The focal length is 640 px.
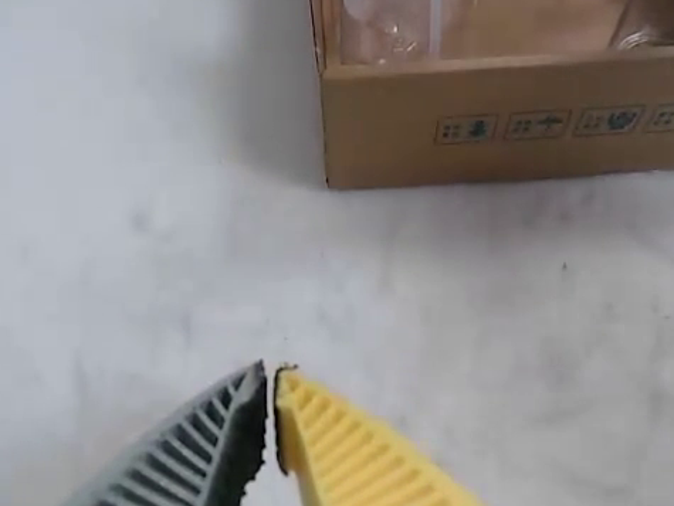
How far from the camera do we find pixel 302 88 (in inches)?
10.04

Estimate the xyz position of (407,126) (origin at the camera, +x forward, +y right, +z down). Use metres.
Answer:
(0.206, 0.023, -0.040)

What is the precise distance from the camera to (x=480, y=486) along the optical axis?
175 millimetres

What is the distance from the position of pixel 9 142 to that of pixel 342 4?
0.483 feet

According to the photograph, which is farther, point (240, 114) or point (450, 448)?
point (240, 114)

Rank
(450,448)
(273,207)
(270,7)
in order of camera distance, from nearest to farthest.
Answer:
(450,448), (273,207), (270,7)

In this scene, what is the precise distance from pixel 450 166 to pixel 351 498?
14.8cm

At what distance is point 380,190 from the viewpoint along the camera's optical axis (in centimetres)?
22.8

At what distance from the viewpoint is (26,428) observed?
0.598 feet

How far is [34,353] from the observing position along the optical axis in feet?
0.639

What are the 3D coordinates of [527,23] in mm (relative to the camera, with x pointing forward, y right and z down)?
(273, 79, -96)

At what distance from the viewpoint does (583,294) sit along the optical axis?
0.205 m

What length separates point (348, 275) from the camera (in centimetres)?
20.9

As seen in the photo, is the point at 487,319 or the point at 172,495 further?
the point at 487,319

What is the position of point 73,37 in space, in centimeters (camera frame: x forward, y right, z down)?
(27.3, -11.4, -9.3)

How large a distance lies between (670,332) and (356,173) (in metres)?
0.109

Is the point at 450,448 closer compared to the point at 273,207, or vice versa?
the point at 450,448

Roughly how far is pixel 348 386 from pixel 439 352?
29mm

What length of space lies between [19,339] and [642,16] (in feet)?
0.893

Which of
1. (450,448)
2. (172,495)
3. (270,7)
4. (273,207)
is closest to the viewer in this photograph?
(172,495)

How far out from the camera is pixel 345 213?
0.731 feet

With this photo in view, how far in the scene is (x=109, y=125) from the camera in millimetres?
246

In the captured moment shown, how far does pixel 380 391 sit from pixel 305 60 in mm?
144
